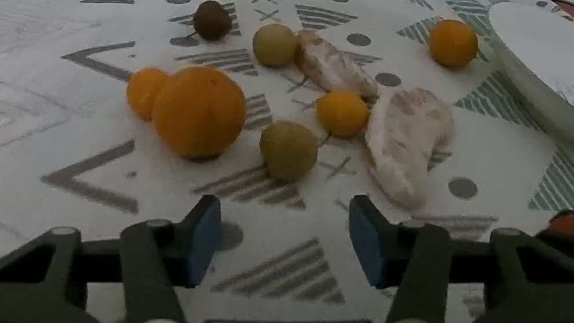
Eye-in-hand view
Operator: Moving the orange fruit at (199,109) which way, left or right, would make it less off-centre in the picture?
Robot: Right
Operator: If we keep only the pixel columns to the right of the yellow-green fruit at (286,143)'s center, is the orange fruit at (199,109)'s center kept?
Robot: No
